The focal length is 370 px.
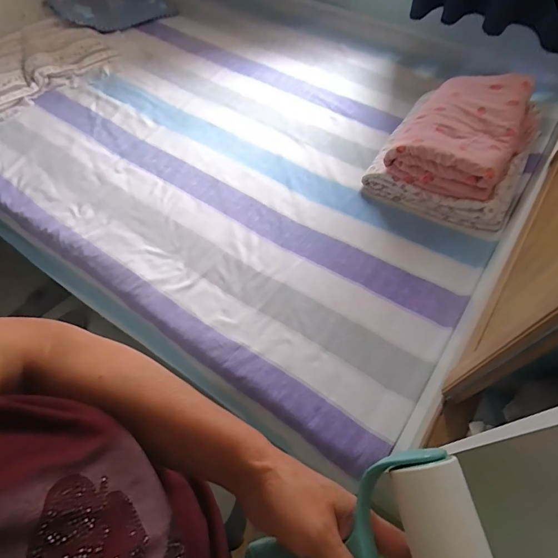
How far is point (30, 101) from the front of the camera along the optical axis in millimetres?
1325

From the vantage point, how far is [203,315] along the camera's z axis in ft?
3.00

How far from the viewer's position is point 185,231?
1049mm

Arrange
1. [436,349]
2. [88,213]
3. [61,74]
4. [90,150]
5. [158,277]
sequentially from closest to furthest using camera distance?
[436,349], [158,277], [88,213], [90,150], [61,74]

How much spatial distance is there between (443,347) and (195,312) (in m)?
0.59

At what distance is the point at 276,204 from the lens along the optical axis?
111.4cm

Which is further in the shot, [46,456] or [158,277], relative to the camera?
[158,277]

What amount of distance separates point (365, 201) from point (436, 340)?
1.562 feet

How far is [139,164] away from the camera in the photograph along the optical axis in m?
1.23

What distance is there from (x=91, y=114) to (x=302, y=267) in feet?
3.06

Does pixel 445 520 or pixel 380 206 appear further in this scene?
pixel 380 206

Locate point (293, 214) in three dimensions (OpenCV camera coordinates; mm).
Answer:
(42, -193, 1100)

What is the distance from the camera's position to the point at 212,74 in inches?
58.04

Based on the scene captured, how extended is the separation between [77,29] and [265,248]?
1.23 m

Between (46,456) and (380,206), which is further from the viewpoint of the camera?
(380,206)

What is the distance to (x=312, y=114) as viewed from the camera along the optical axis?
1.32 metres

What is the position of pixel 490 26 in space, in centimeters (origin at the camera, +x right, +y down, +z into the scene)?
(78.0, -93.0, 136.2)

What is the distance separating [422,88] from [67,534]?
1776 mm

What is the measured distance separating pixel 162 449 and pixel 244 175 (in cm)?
100.4

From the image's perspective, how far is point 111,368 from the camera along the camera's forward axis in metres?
0.28

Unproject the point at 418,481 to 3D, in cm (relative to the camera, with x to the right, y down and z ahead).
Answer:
(8.7, 12.7, 23.0)

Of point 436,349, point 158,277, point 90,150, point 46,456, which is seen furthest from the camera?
point 90,150

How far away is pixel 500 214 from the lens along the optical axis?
1.00 m
